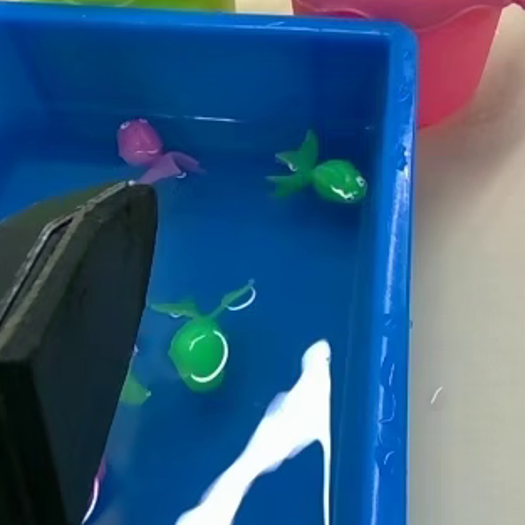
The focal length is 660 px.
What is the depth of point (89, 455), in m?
0.072
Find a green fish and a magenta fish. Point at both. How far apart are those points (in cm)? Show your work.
Green fish: pixel (334, 178), depth ≈ 25.5 cm
Magenta fish: pixel (141, 148), depth ≈ 27.1 cm
Offset across the image ≈ 8.1 cm
Depth offset = 27.1 − 25.5 = 1.6 cm
Total distance = √(offset across the image² + depth offset²) = √(8.1² + 1.6²) = 8.3 cm
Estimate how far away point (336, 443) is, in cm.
20.8
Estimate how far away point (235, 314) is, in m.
0.235
